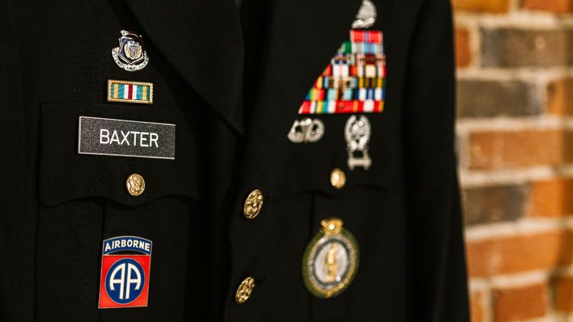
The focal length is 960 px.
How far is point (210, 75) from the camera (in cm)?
64.2
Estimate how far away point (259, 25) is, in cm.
68.8
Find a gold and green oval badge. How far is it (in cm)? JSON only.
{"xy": [330, 259], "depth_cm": 70.9}
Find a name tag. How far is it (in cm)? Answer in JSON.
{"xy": [126, 138], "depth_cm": 63.7}
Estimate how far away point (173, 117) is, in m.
0.65
